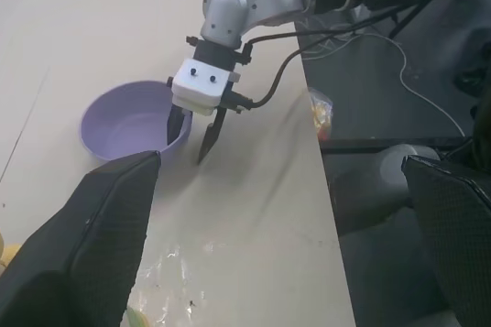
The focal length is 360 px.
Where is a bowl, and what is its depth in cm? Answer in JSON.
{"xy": [124, 124], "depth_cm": 44.5}
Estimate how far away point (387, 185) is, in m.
0.556
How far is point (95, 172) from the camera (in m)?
0.079
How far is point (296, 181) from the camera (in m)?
0.415
